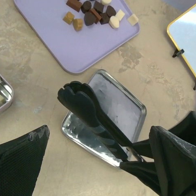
1. Please report the left/right offset of the lilac tray at (71, 45) from the gripper. In cm, please. Say it as you would aloud.
Left by nine centimetres
2. Give the depth of the box at (9, 91) relative to the camera. In cm, please. Say it as you would aloud.
Thirty centimetres
3. side-to-side offset of the box at (9, 91) from fingertips
In cm, please. Say it as you would aloud.
Left by seventeen centimetres
